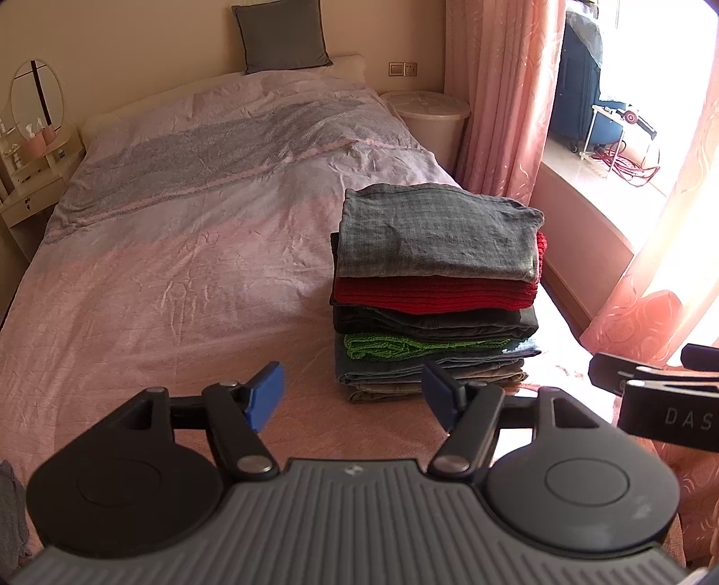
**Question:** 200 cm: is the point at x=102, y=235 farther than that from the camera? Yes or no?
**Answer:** no

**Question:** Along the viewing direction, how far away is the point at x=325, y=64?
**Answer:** 133.5 cm

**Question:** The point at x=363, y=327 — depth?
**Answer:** 43.0 cm

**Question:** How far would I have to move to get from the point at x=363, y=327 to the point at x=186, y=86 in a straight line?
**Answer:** 147.0 cm

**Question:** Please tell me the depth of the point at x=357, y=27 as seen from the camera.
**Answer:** 133.0 cm

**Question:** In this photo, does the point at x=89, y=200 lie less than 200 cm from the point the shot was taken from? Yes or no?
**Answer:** yes

